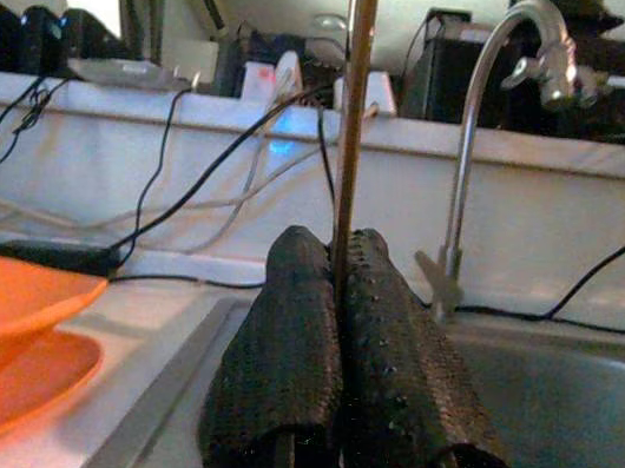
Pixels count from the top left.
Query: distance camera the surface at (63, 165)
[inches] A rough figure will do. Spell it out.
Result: twenty-three inches
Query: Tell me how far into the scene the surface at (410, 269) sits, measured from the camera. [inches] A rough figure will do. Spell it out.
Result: twenty-four inches
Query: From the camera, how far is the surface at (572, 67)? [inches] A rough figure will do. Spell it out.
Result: fourteen inches
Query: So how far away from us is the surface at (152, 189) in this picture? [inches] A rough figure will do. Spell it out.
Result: twenty-three inches
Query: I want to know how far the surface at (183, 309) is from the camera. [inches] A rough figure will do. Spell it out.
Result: nineteen inches
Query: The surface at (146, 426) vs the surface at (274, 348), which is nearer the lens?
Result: the surface at (274, 348)
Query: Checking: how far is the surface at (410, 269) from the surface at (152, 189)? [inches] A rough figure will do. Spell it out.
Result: thirteen inches
